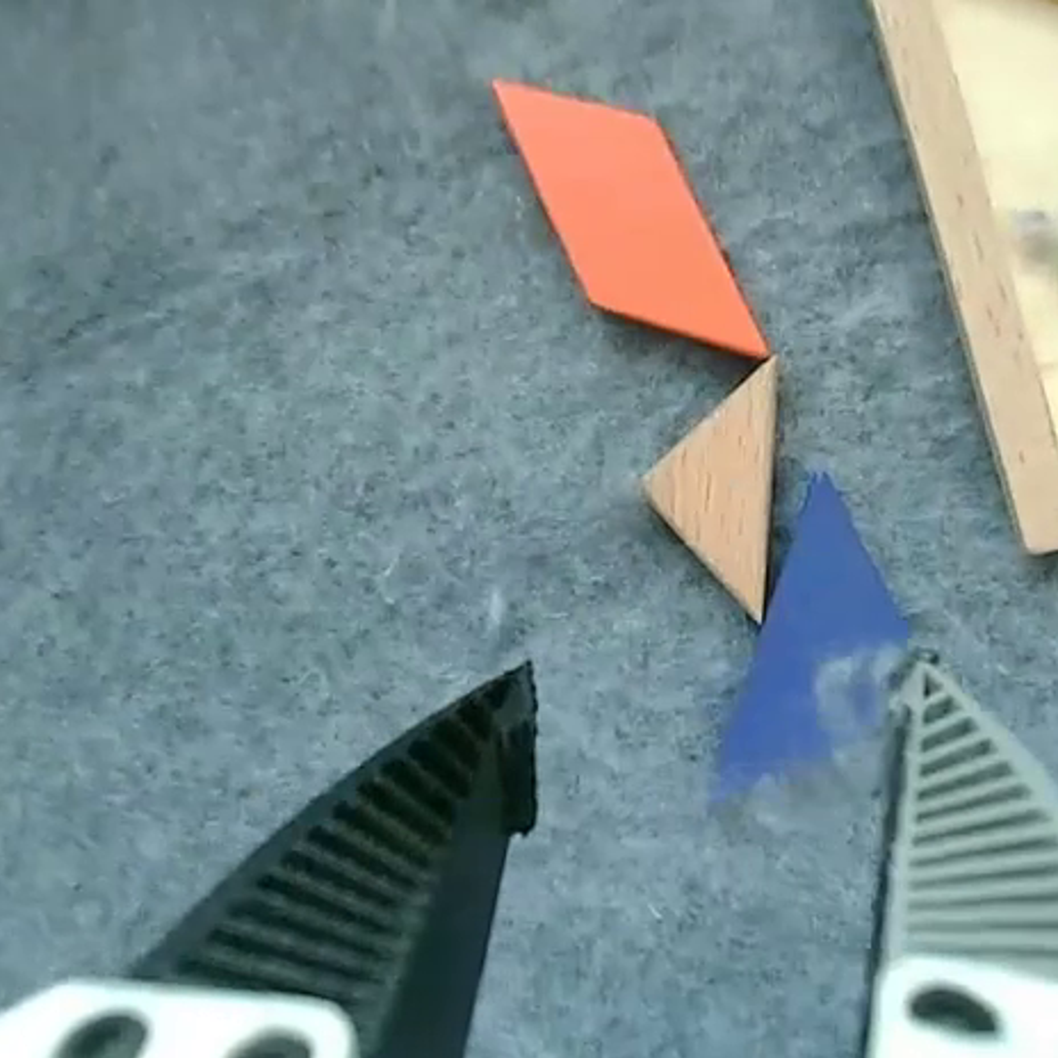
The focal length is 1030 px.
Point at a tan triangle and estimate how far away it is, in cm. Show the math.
Location: (707, 484)
Edge pixels: (646, 482), (771, 489)
Span in the image = sqrt((771 - 646)^2 + (489 - 482)^2) = 125 px
True span: about 2.3 cm
Distance from the camera = focal length * true span / span in the image = 1030 * 2.3 / 125 = 19.0 cm
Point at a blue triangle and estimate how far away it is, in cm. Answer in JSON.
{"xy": [835, 628], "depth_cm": 18.3}
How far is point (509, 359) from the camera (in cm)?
20.7
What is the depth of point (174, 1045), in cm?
7.2
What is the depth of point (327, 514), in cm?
21.8
